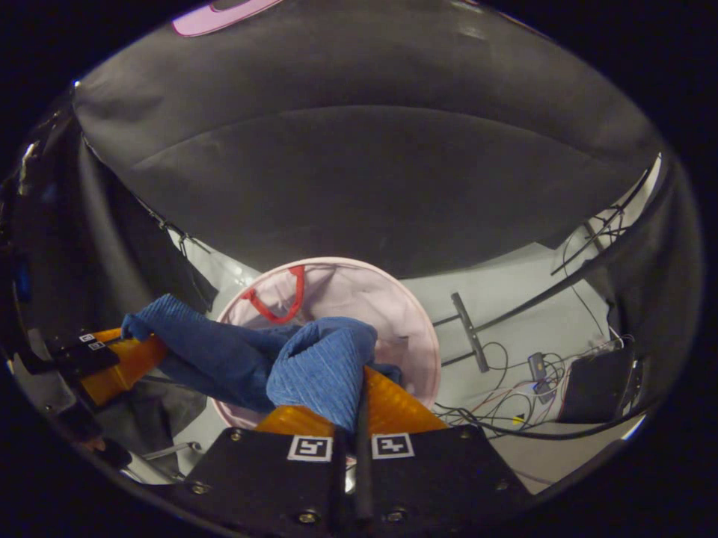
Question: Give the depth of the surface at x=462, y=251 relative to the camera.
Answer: 68.7 centimeters or so.

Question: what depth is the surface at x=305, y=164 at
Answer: I'd estimate 38.4 centimeters.

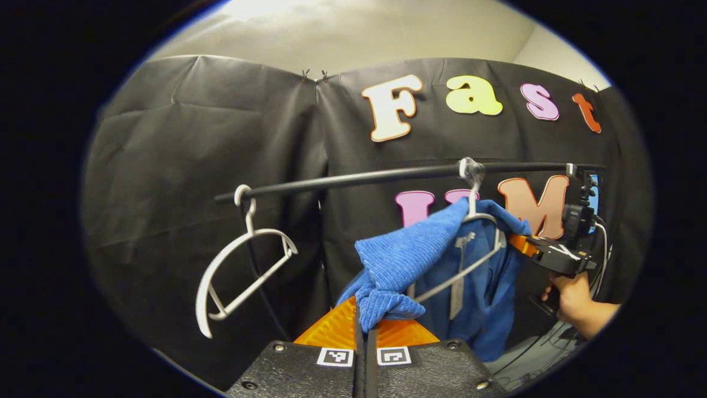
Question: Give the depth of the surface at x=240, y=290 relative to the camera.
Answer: 42.2 centimeters or so.

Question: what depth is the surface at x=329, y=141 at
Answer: I'd estimate 80.4 centimeters.

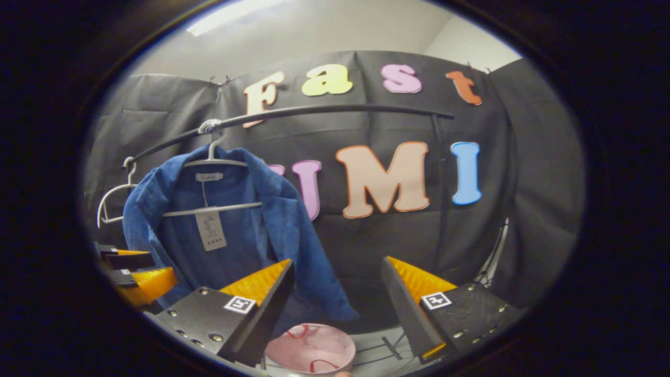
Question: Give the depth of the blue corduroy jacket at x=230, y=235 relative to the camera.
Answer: 27.5 centimeters or so.

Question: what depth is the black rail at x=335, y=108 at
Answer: I'd estimate 26.7 centimeters.

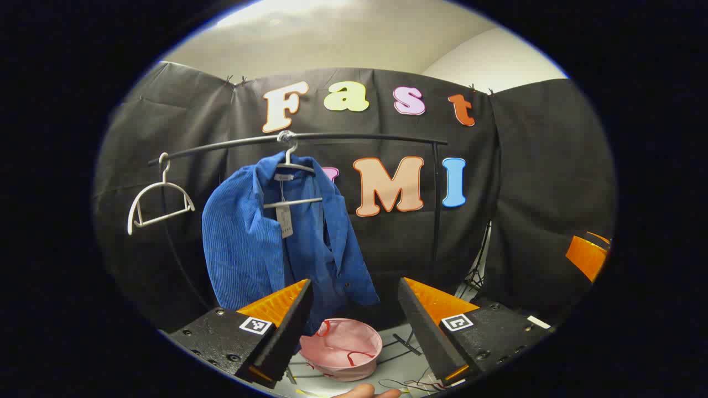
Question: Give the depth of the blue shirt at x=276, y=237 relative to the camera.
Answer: 23.3 centimeters or so.

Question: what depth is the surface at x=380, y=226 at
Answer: I'd estimate 77.1 centimeters.

